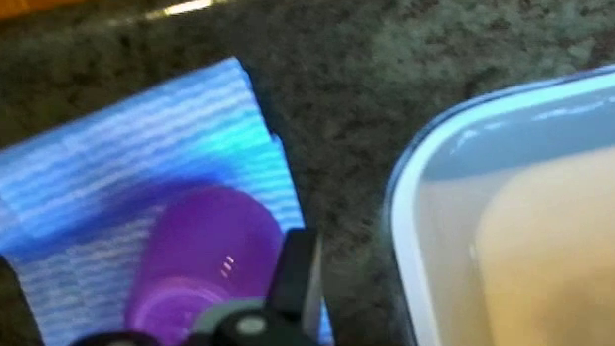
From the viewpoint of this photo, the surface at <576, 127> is 540 mm away.
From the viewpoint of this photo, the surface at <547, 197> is 571 mm away.
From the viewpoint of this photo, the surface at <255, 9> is 376 mm away.
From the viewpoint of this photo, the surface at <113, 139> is 364 mm away.
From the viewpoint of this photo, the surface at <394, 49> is 377 mm away.
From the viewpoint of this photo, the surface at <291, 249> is 144 mm away.
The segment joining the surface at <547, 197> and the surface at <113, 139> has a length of 355 mm.
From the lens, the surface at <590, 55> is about 372 mm away.
